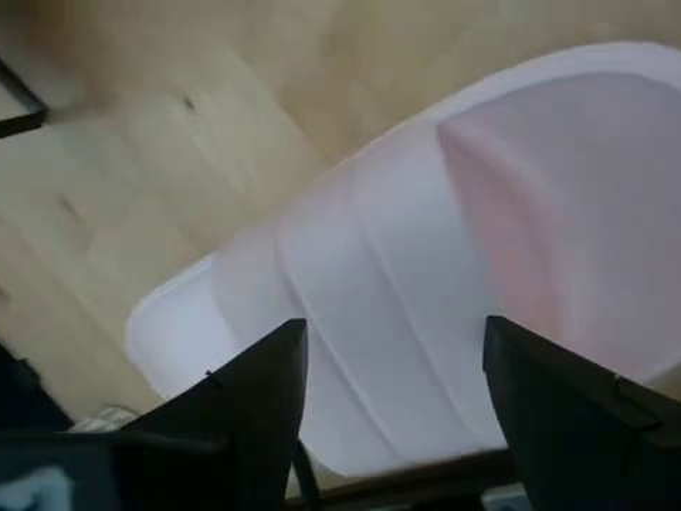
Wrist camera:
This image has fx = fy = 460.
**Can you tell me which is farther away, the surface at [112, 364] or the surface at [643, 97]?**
The surface at [112, 364].

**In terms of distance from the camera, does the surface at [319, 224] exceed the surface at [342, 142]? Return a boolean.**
False

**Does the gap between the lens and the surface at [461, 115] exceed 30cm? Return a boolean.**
False

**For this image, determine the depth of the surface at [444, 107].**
13.3cm.

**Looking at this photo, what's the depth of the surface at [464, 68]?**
13.2cm.

